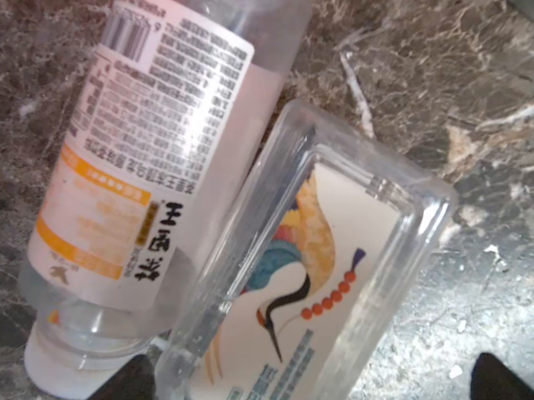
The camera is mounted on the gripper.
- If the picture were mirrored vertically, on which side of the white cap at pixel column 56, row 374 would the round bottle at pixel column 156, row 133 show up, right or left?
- Right
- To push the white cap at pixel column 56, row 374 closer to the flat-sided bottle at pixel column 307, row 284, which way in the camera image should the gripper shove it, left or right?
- Right
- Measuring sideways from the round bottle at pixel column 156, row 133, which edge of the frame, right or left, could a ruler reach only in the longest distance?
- Right
